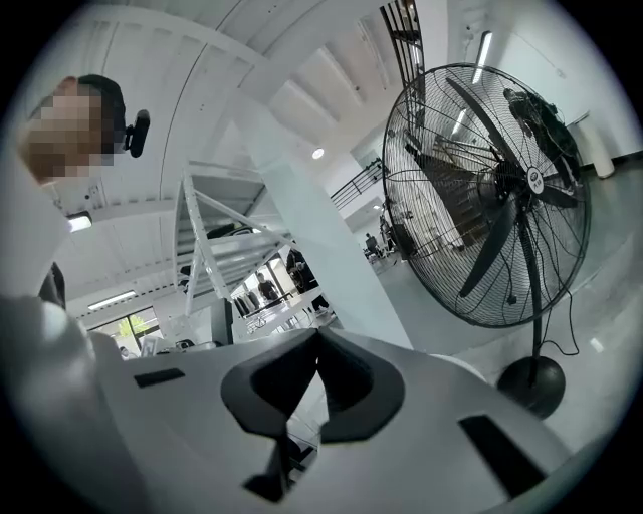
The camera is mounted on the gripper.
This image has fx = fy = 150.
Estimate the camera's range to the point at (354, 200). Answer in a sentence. From where the picture was taken, the point at (354, 200) is about 580 centimetres away.
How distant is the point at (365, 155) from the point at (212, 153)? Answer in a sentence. The estimated distance from the point at (365, 155) to the point at (212, 153) is 578 centimetres.
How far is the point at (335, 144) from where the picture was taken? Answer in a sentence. The camera is separated from the point at (335, 144) by 529 centimetres.
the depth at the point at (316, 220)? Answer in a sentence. From the lens, the point at (316, 220) is about 76 centimetres away.
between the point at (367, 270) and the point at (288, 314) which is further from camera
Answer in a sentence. Given the point at (367, 270) and the point at (288, 314), the farther one from the lens is the point at (367, 270).
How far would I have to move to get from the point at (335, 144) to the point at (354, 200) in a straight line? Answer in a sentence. The point at (335, 144) and the point at (354, 200) are 244 centimetres apart.
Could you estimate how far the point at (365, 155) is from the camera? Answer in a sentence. The point at (365, 155) has a depth from the camera of 532 centimetres.
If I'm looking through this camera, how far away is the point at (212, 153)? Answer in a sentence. From the look of it, the point at (212, 153) is 126 centimetres from the camera.
